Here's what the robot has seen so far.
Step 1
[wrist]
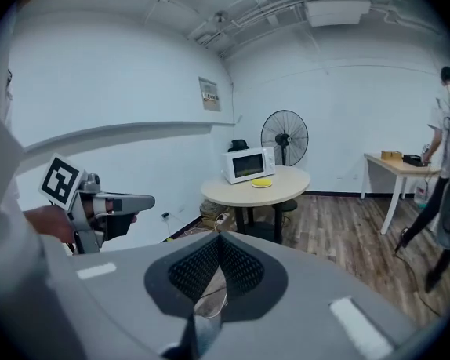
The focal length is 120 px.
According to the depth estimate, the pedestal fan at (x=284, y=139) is 1.49 m from the camera.
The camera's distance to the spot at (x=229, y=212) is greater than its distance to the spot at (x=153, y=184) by 0.47 m.
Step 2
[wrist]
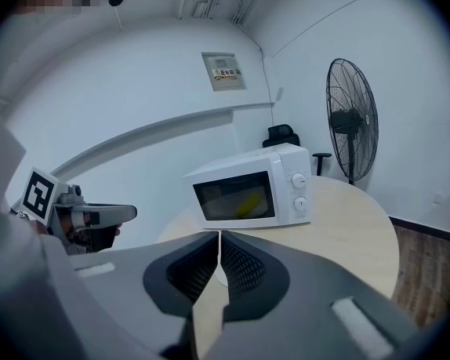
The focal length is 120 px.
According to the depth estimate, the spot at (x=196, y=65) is 0.96 m from the camera.
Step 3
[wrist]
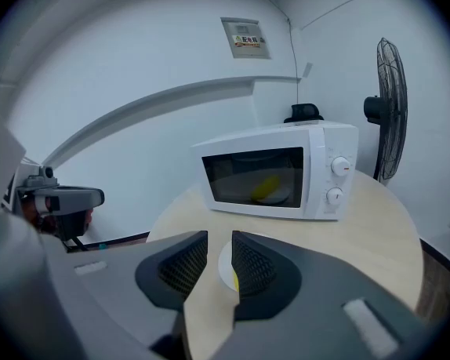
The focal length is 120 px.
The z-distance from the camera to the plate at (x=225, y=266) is 0.24 m.
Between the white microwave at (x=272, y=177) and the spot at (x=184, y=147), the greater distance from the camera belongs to the spot at (x=184, y=147).
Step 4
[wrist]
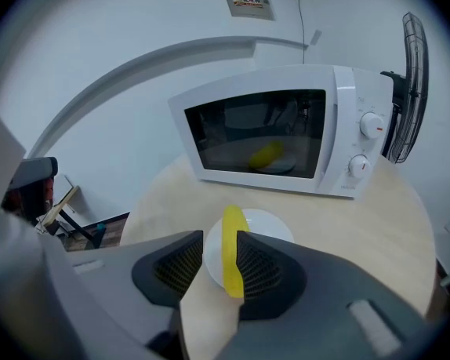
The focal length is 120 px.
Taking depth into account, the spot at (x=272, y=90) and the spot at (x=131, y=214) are 0.49 m apart.
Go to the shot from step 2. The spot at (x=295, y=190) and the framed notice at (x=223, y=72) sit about 1.54 m from each other.
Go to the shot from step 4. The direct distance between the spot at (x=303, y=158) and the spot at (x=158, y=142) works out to 1.17 m.
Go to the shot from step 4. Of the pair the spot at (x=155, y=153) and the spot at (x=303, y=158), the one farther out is the spot at (x=155, y=153).
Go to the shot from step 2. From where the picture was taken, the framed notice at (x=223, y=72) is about 1.10 m away.
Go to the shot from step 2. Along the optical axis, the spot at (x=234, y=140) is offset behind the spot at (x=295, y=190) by 1.08 m.
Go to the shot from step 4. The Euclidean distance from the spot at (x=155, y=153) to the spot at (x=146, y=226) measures 0.99 m.
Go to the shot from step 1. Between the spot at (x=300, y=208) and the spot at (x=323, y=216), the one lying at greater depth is the spot at (x=300, y=208).
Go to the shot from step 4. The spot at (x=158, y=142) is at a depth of 1.01 m.
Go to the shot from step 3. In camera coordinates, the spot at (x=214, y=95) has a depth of 1.01 m.
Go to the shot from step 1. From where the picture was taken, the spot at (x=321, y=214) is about 1.38 m away.
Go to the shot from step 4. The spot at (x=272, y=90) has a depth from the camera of 0.15 m.
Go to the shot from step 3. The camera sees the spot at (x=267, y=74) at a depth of 0.92 m.
